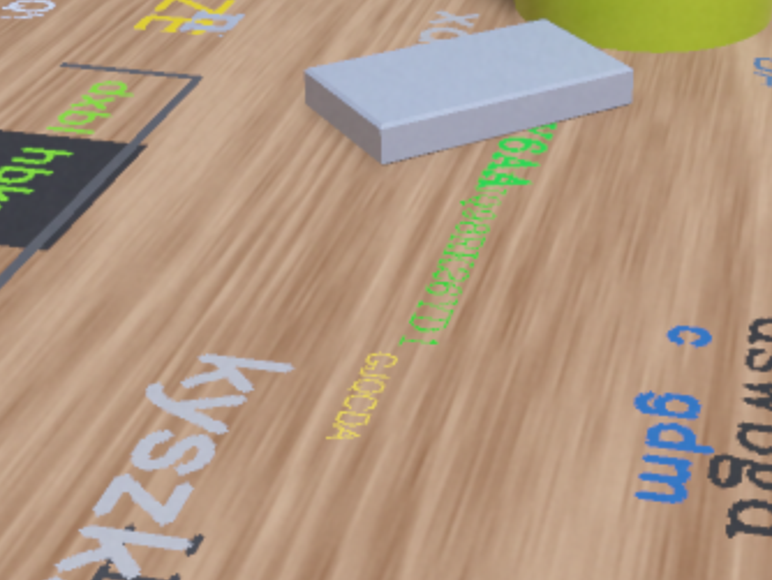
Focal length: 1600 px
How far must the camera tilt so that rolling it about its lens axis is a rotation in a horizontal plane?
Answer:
Roughly 60 deg.
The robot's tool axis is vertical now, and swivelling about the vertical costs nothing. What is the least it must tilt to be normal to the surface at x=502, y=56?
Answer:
Roughly 0 deg.
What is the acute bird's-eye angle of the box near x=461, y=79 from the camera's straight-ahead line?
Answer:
Roughly 62 deg.
